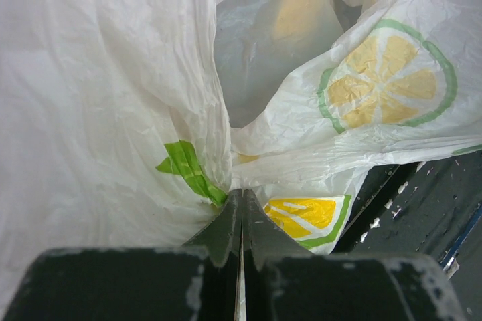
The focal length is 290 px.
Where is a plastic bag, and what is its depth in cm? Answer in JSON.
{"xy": [393, 101], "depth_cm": 14.8}
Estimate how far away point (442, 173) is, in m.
0.21
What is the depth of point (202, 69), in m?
0.15
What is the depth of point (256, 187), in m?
0.15
